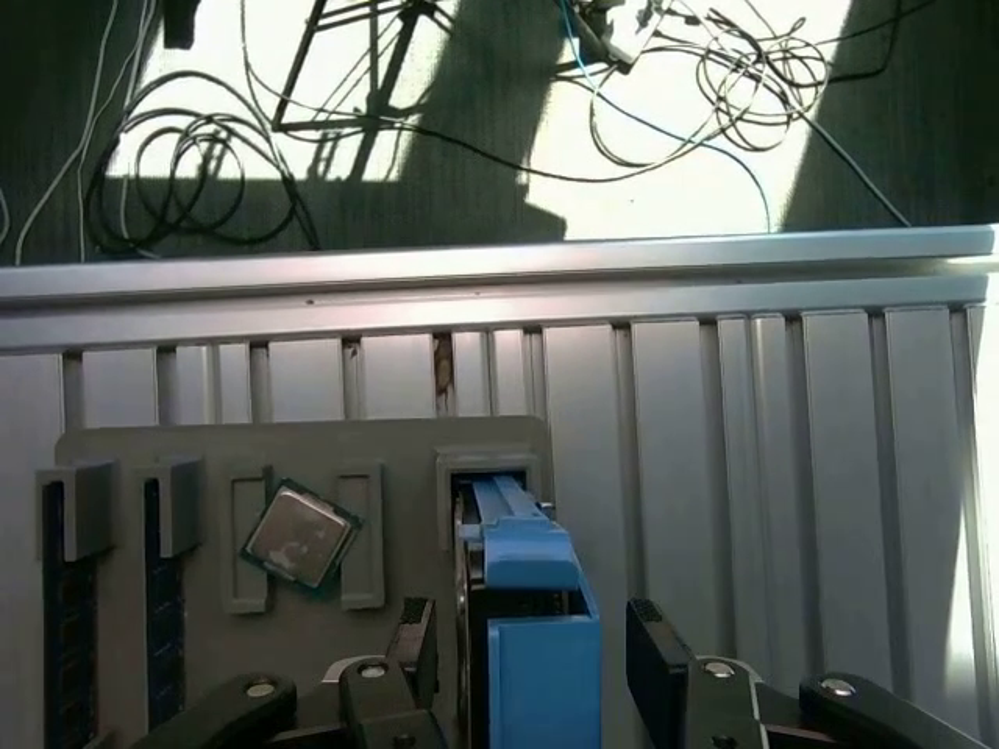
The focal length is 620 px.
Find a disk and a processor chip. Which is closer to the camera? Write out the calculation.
Disk: at (523, 599), depth ≈ 11.6 cm
Processor chip: at (298, 539), depth ≈ 24.7 cm
Compare the depths: 11.6 < 24.7
Closer: disk
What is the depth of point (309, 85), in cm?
111.8
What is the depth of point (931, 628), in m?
0.280
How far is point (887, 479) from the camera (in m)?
0.281
